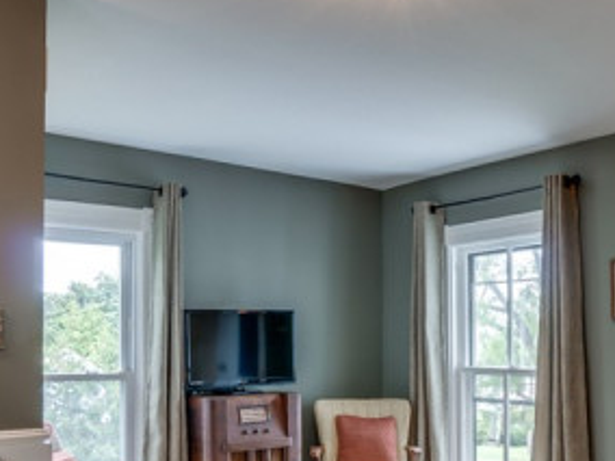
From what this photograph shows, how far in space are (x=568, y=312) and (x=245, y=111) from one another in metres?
2.12

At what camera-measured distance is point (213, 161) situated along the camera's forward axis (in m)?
5.05

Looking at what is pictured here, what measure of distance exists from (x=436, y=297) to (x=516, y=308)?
1.81 ft

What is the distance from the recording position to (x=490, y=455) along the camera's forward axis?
5.00m

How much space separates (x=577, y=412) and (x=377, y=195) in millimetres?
2382

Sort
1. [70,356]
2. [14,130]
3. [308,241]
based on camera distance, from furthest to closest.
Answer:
[308,241], [70,356], [14,130]

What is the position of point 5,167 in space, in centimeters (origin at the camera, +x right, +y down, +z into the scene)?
(-94, -18, 251)

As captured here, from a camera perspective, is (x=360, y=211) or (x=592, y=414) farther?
(x=360, y=211)

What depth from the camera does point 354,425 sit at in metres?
4.95

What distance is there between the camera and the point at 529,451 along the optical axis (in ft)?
15.3

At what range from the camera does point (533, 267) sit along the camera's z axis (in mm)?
4875

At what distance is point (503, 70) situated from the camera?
10.9 ft

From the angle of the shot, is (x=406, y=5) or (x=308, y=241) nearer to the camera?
(x=406, y=5)

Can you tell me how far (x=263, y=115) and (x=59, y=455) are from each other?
2.02 m

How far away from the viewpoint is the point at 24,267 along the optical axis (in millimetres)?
2489

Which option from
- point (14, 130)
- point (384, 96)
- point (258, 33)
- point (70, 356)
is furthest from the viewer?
point (70, 356)

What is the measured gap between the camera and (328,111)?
3947 mm

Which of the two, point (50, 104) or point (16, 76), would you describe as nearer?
point (16, 76)

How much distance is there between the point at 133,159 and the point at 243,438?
181 centimetres

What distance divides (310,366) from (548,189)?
204 centimetres

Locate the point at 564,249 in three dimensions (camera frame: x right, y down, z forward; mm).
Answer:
(1509, 127, 4335)

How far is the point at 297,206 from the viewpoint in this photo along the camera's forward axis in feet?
17.8

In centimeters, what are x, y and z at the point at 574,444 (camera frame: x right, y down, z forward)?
(154, 123, 408)
